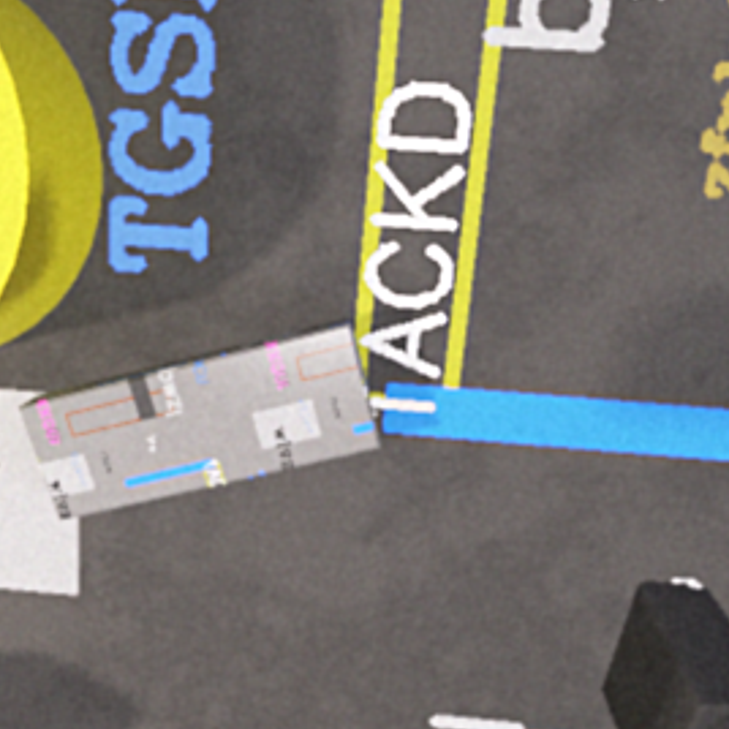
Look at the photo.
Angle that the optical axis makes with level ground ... 79 degrees
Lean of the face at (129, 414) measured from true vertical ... 90 degrees
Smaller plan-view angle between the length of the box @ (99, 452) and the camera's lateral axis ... 14 degrees
